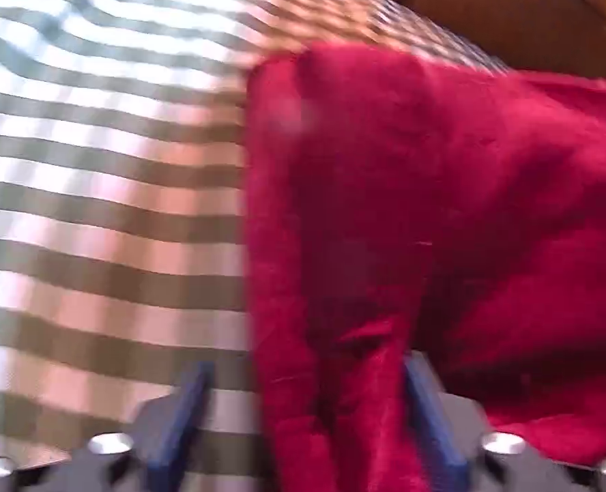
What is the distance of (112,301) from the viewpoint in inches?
5.49

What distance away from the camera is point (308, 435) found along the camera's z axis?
0.404 ft

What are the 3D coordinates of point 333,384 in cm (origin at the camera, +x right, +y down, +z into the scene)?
(1.0, 4.7, 13.6)

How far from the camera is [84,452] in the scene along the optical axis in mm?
70

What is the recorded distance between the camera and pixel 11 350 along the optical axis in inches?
4.46

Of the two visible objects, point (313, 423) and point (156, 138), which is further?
point (156, 138)

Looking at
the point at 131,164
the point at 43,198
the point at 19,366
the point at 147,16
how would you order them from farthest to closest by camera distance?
the point at 147,16
the point at 131,164
the point at 43,198
the point at 19,366

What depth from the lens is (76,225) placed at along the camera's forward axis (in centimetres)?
15.0

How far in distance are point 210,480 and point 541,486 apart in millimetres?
98

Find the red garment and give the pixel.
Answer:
[444,241]

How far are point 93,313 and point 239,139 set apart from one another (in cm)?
11.1

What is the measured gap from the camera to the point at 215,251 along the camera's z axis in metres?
0.164

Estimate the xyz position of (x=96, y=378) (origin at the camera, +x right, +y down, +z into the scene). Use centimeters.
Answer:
(-6.9, 4.4, 12.2)

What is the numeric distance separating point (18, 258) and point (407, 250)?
0.479ft

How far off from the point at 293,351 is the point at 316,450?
34 millimetres

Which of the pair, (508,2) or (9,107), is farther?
(508,2)

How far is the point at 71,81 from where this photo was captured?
0.616ft

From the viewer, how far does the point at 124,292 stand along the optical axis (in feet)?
0.470
